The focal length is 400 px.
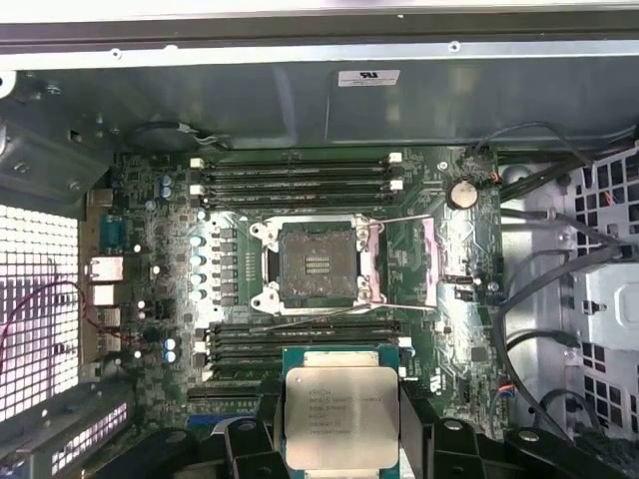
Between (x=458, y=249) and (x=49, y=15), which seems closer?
(x=49, y=15)

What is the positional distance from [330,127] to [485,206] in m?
0.137

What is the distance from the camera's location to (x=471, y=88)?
0.210 meters

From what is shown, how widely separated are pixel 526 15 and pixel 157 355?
311 millimetres

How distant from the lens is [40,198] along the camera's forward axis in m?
0.230

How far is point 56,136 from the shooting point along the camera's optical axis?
0.208m

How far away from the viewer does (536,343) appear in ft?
1.038

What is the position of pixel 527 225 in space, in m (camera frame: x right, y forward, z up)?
(0.171, 0.322, 0.016)

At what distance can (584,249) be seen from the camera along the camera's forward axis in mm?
303

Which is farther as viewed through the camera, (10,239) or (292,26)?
(10,239)

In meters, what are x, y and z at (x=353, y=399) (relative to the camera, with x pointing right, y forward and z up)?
(0.013, 0.144, -0.057)

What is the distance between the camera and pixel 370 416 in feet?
0.471

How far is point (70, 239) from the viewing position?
262 mm

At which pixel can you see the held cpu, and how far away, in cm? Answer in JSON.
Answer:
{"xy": [339, 413], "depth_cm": 14.4}

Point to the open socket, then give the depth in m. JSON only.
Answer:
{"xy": [317, 261], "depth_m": 0.302}

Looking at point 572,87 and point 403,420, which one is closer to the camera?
point 403,420

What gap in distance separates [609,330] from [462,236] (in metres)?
0.115

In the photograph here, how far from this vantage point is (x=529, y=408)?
311 millimetres

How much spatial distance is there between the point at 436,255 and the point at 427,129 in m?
0.095
